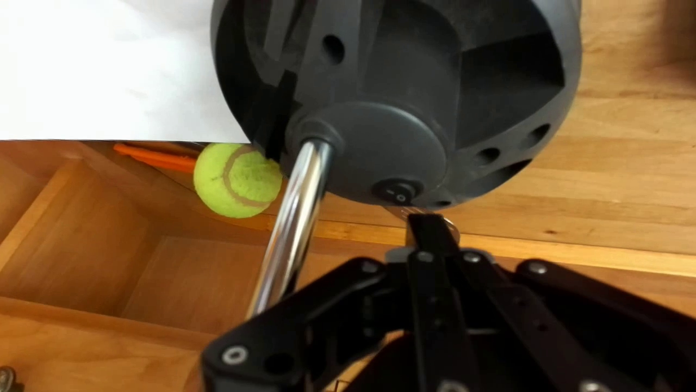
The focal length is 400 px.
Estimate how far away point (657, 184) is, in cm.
26.5
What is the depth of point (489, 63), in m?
0.153
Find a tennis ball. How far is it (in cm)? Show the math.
Pixel: (237, 177)
Endpoints: (199, 156), (269, 203)
Apparent span = √((269 - 199)² + (203 - 156)²) = 84 px
Real span ≈ 5.9 cm
Depth = focal length × real span / apparent span = 400 × 5.9 / 84 = 28.1 cm
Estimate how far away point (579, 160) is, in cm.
26.2
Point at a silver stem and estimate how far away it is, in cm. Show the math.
Pixel: (286, 251)
Endpoints: (274, 226), (310, 237)
Apparent span = √((310 - 274)² + (237 - 226)²) = 38 px
Real span ≈ 1.2 cm
Depth = focal length × real span / apparent span = 400 × 1.2 / 38 = 12.6 cm
